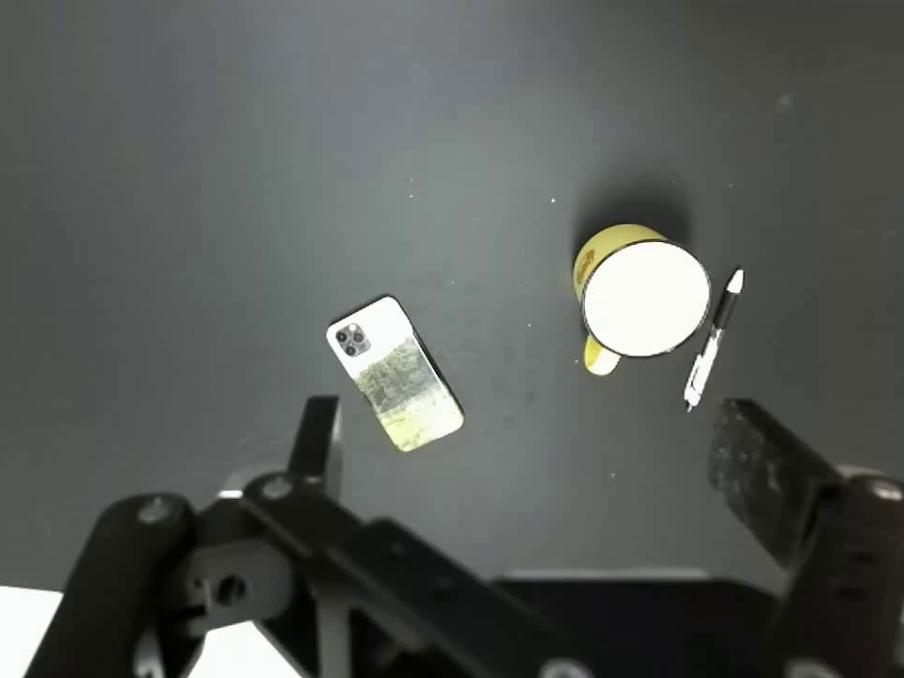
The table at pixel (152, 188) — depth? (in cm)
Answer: 61.3cm.
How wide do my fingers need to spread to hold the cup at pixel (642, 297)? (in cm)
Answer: 9.8cm.
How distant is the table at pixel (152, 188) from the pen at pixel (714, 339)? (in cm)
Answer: 52.1cm.
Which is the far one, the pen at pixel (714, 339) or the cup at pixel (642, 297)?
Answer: The pen.
